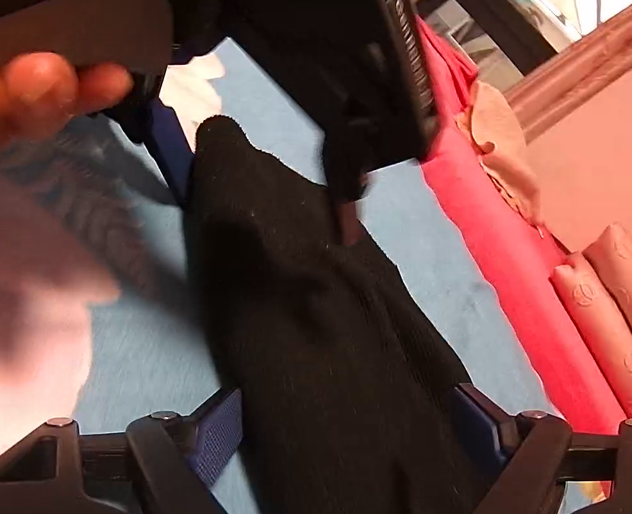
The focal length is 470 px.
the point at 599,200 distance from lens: 125.8 centimetres
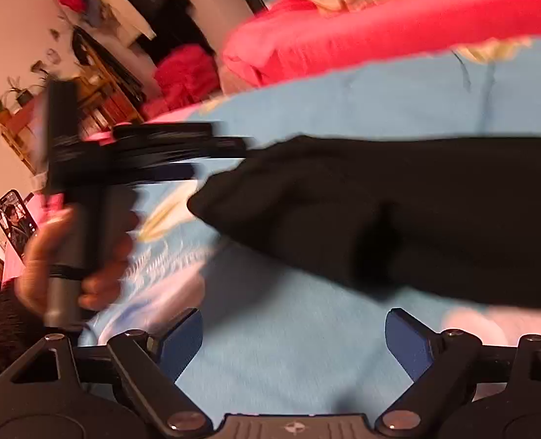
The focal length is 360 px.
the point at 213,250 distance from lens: 36.7 centimetres
